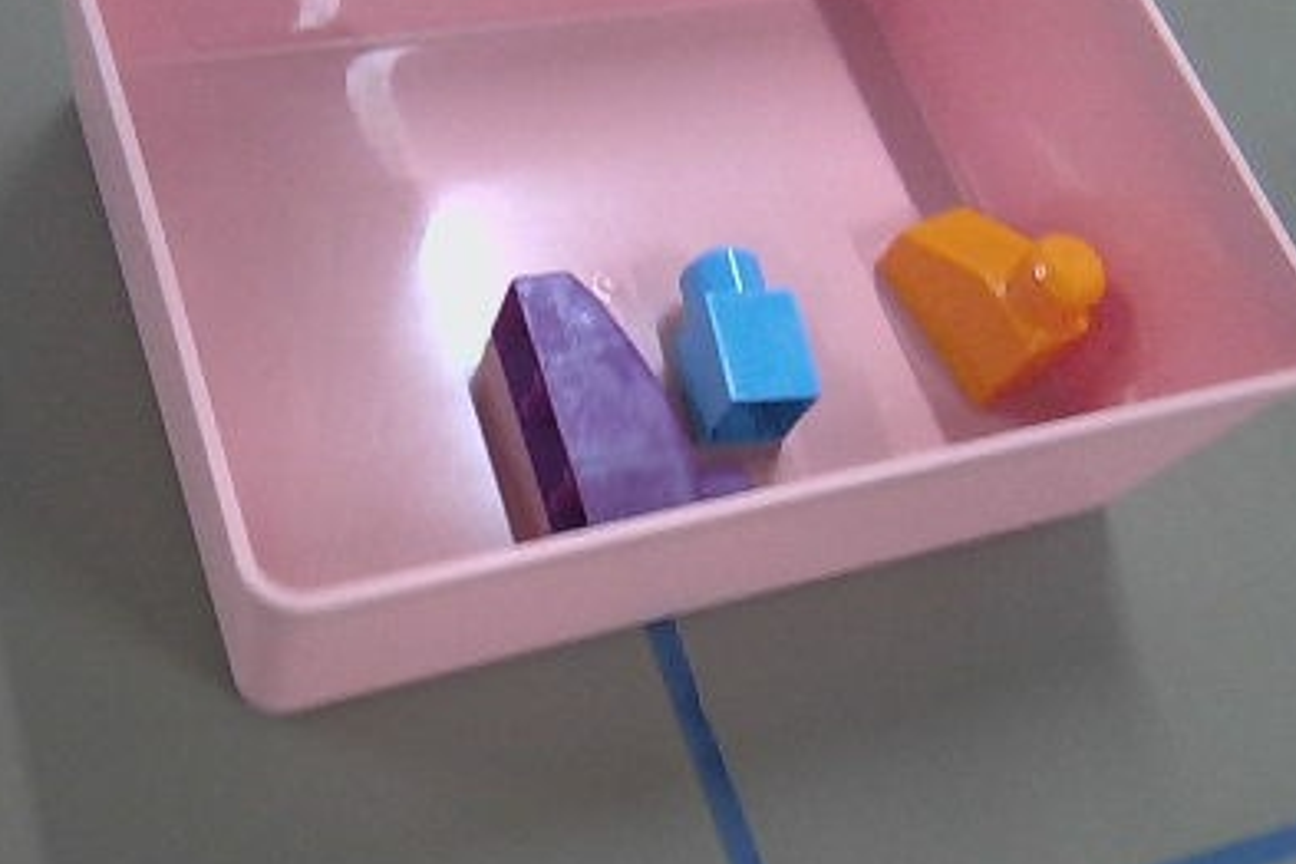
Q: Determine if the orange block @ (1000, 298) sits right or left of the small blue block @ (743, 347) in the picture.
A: Right.
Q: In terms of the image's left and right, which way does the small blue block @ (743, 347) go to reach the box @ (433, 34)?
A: Left.
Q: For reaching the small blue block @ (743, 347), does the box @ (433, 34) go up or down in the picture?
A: Down.
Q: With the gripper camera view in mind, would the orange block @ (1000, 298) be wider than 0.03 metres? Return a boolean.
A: True
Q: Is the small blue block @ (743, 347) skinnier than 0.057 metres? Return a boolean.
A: True
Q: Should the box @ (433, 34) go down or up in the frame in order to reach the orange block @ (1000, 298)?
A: Down.
